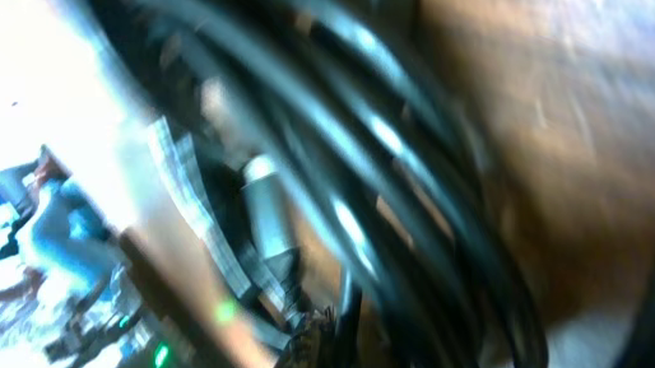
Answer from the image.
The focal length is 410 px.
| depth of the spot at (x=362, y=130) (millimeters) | 84 |
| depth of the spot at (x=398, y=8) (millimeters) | 91 |
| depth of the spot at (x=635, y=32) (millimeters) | 65 |
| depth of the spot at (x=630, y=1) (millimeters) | 63 |
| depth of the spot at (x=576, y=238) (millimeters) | 87 |
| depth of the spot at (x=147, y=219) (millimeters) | 347 |
